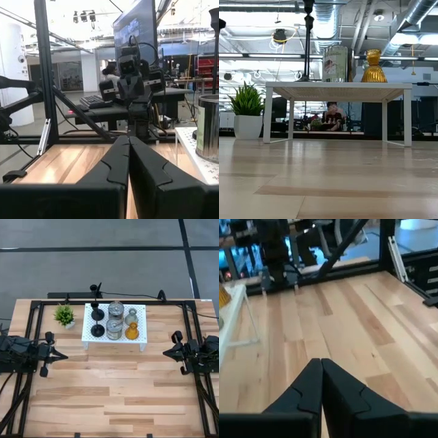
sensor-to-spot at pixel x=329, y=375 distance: 86 mm.
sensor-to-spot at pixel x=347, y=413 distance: 65 mm.
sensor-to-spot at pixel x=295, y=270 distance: 788 mm.
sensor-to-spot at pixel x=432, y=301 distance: 587 mm.
